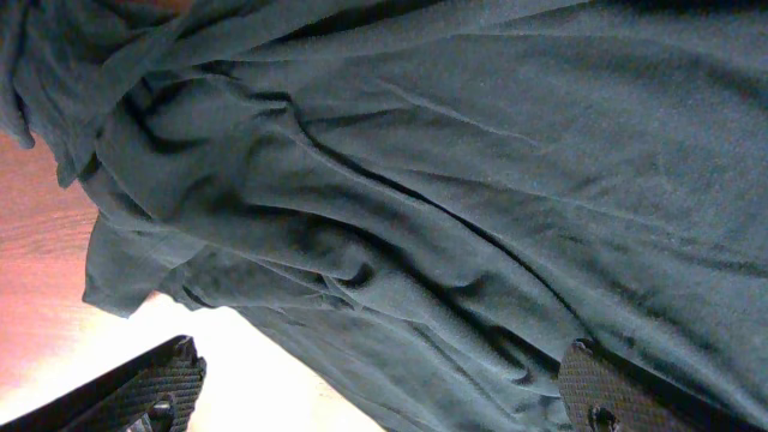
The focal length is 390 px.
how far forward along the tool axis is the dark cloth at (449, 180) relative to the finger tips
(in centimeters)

It's 12.7 centimeters.

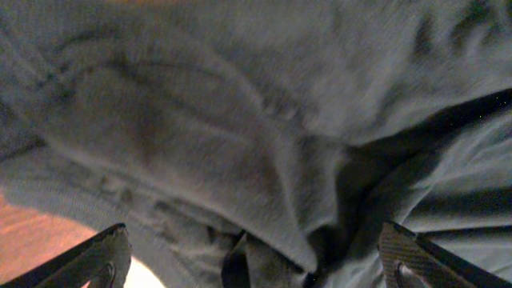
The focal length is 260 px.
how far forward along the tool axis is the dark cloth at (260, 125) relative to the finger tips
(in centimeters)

It's 5.5 centimeters.

